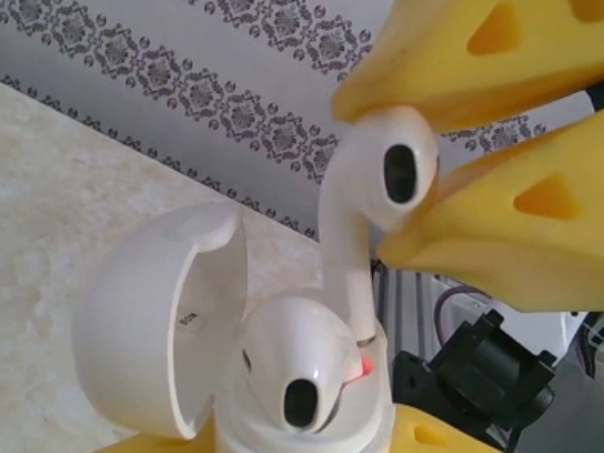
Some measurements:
If the lid were pushed directly away from the centre of the photo, which way would it move in the image, right or left? left
Swinging the camera to the right, is the lid lost from view earlier or later than the middle of the current shot? earlier
